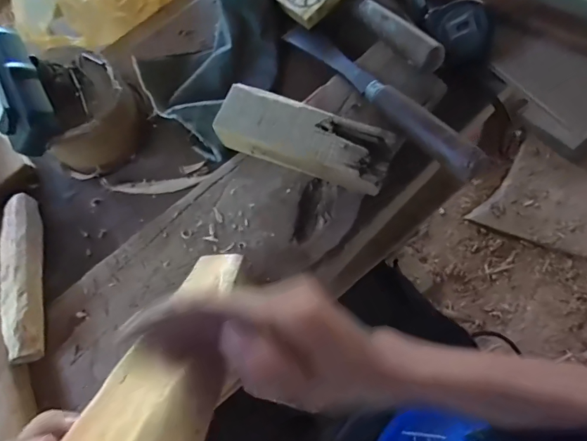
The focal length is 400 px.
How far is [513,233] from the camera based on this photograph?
3.515 ft

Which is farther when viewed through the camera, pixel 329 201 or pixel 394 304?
pixel 394 304

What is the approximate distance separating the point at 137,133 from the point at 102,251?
0.127 m

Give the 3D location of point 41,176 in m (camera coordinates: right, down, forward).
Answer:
(-0.261, -0.046, 0.426)

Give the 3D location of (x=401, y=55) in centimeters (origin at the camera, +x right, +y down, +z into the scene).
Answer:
(10.8, -16.4, 38.7)

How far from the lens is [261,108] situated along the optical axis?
0.352 m

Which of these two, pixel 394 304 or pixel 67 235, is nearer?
pixel 67 235

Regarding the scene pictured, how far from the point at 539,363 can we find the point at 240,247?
9.72 inches

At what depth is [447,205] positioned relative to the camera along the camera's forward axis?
115.1cm

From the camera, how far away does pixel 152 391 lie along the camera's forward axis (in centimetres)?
18.3

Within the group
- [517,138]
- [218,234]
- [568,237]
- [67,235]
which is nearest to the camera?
[218,234]

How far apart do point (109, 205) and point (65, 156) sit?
2.46 inches

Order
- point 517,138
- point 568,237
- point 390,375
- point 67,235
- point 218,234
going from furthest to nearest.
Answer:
point 517,138 → point 568,237 → point 67,235 → point 218,234 → point 390,375

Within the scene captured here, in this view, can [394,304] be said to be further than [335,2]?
Yes

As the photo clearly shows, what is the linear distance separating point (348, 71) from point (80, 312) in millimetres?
334

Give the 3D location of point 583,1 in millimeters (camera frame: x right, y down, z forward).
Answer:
(298, -225, 392)

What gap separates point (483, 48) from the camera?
1.269 feet

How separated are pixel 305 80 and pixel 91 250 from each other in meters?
0.277

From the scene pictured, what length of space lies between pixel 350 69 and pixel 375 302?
30.9cm

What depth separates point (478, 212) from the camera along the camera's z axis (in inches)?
43.63

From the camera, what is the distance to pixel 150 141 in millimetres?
430

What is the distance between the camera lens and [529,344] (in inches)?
39.63

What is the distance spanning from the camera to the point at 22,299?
33.6cm
